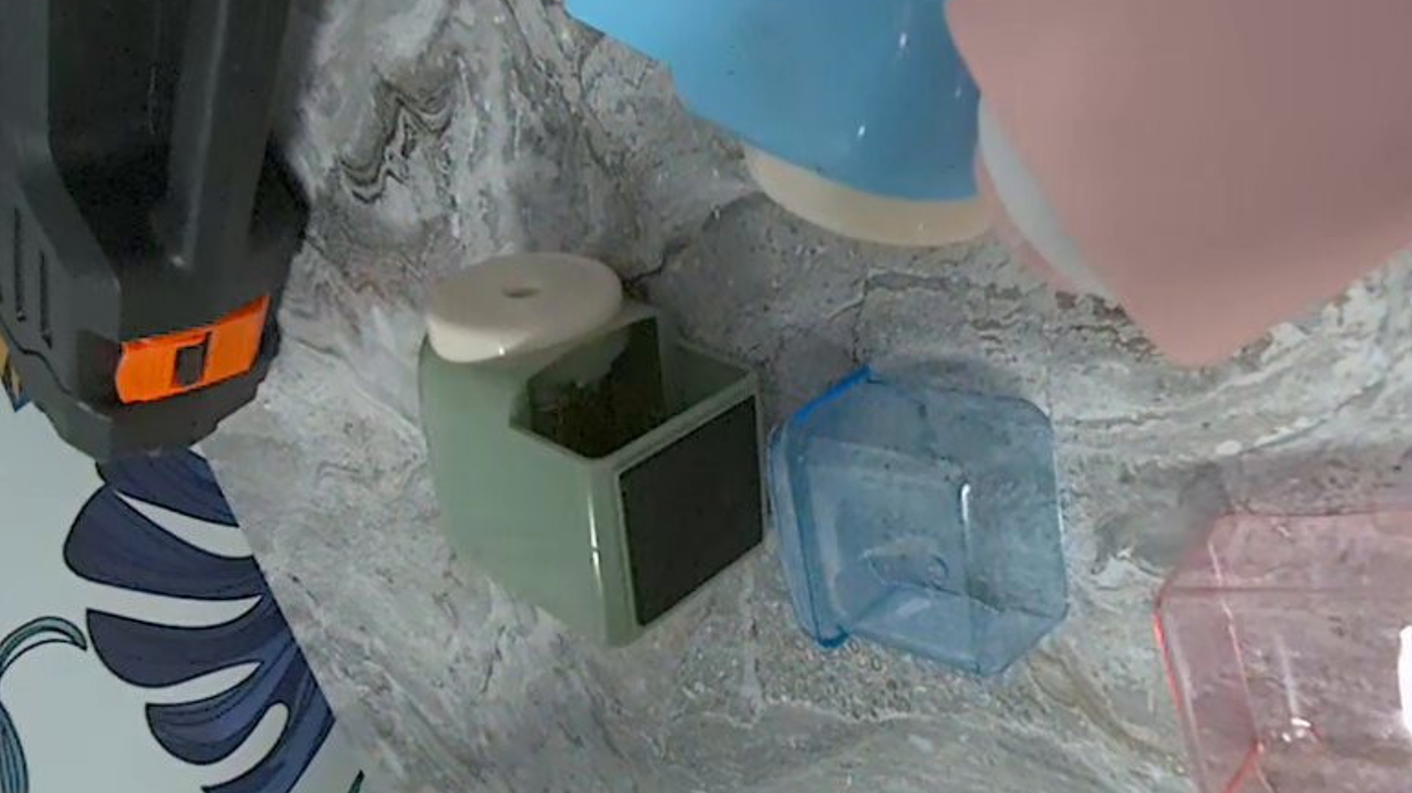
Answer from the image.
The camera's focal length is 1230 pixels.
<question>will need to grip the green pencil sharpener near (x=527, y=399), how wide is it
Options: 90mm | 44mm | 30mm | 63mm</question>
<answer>90mm</answer>
